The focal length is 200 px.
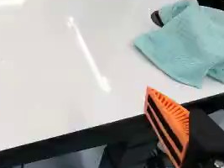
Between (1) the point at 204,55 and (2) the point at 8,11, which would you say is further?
(2) the point at 8,11

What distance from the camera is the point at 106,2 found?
481 millimetres

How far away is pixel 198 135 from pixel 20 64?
0.260m

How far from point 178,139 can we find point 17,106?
0.192m

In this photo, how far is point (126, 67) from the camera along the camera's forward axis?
1.114 ft

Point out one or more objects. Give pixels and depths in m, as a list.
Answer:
- towel (215, 50): 0.351 m
- table (29, 33): 0.356 m

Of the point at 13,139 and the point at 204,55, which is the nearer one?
the point at 13,139

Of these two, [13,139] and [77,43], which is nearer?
[13,139]

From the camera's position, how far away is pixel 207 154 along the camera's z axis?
0.128 m

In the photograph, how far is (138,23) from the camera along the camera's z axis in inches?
17.10

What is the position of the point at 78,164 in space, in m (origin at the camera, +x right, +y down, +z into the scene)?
(-0.159, 0.363, 0.979)

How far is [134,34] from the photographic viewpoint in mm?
407

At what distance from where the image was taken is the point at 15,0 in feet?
1.413

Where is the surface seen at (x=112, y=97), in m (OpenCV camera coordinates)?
(0.000, 0.018, 0.294)

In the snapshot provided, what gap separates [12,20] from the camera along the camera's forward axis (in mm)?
374

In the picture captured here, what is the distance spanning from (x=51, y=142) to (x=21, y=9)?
0.316m

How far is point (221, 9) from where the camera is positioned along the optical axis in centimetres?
56.7

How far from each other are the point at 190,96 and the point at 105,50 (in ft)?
0.475
